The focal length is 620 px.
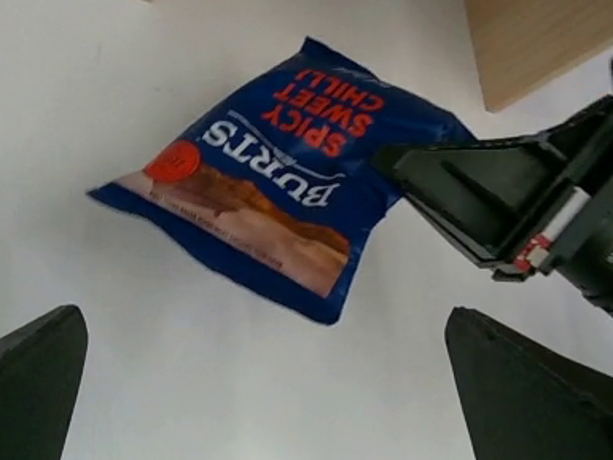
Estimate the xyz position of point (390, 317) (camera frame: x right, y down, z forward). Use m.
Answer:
(0.067, 0.070, 0.501)

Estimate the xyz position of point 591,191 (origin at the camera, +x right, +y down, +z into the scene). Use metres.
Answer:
(0.137, -0.018, 0.305)

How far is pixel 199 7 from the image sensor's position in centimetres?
49.1

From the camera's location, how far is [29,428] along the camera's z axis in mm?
111

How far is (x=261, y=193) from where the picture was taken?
0.305 m

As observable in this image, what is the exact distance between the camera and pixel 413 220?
0.552 meters

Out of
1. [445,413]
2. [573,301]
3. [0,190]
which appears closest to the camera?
[0,190]

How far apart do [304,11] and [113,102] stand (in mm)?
219

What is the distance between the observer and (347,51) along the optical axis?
573 millimetres

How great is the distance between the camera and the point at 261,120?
335mm

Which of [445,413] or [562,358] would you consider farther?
[445,413]

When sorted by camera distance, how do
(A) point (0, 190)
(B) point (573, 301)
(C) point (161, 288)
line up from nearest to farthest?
1. (A) point (0, 190)
2. (C) point (161, 288)
3. (B) point (573, 301)

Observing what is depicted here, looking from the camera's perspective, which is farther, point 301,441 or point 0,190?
point 301,441

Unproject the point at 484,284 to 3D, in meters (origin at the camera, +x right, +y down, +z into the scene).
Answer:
(0.164, 0.050, 0.579)

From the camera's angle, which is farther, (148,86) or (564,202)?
(148,86)

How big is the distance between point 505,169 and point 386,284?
0.208 metres

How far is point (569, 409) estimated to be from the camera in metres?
0.092

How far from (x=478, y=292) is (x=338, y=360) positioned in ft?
0.585

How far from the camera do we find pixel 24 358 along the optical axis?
0.110 metres

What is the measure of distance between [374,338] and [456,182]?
0.197 m

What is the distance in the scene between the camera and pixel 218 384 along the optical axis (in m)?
0.399

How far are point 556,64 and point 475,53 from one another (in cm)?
10.7

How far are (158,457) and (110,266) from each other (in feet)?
0.392
